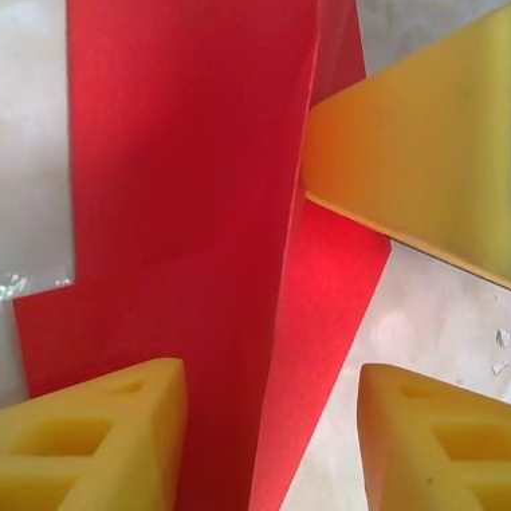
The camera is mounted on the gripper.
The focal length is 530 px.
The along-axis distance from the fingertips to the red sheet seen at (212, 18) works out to 2.7 inches.
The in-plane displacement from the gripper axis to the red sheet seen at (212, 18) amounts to 0.6 inches to the left and 2.1 inches up.
